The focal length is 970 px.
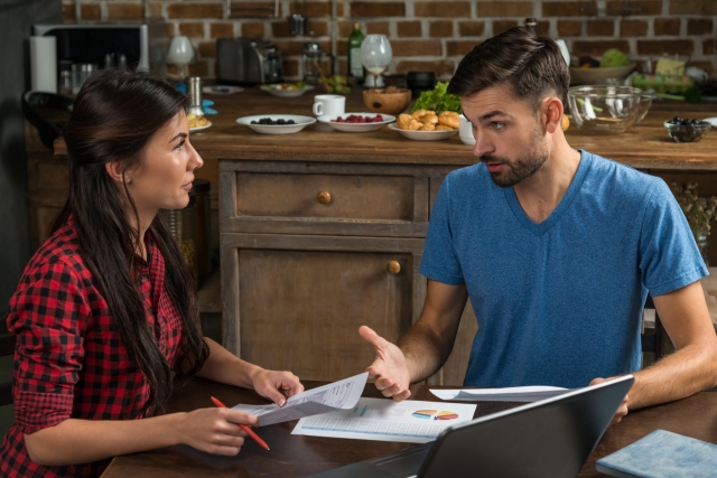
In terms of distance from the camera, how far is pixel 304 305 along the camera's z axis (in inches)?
119

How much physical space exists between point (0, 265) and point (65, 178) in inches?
16.8

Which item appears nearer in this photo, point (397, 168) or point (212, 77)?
point (397, 168)

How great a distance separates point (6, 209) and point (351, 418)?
8.98ft

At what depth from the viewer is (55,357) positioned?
56.8 inches

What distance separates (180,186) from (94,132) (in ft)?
0.60

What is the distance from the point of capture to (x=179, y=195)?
1715 millimetres

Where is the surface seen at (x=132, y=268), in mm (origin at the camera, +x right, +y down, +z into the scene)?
(-386, 50, 1653)

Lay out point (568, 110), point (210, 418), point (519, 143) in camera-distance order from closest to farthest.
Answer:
point (210, 418) → point (519, 143) → point (568, 110)

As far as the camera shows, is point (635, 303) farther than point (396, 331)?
No

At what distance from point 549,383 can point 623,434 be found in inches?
16.4

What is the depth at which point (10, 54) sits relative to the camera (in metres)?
3.81

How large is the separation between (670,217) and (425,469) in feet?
2.92

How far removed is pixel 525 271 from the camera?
1.82 meters

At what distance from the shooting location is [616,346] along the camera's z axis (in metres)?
1.81

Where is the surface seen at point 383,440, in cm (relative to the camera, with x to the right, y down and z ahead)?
(4, 29, 141)

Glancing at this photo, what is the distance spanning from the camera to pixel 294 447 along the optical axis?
4.58 ft

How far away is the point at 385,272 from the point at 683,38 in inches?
87.2

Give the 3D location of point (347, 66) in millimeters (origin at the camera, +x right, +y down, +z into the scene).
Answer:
(-50, -808, 4531)

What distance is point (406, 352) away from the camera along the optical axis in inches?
70.5

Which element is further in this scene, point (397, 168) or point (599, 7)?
point (599, 7)

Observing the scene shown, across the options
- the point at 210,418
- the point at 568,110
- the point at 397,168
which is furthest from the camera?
the point at 568,110

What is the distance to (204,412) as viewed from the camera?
1.39 meters
